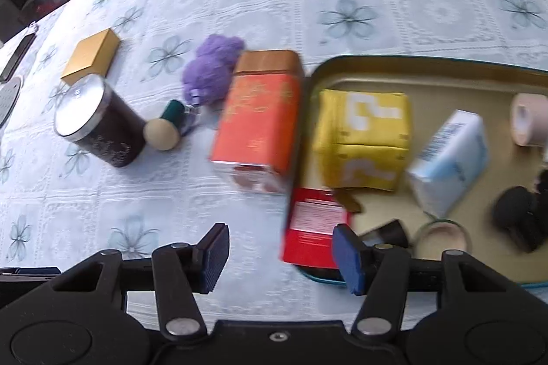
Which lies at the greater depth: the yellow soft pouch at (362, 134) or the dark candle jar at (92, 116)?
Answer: The dark candle jar.
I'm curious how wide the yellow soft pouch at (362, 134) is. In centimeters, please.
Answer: ~6.9 cm.
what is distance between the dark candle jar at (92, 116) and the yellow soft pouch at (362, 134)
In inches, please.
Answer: ~10.0 in.
